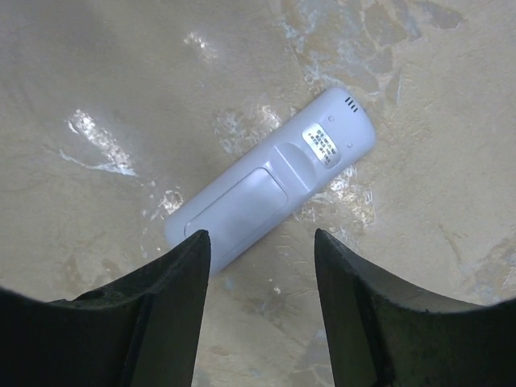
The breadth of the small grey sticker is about 12 mm.
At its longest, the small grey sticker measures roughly 26 mm.
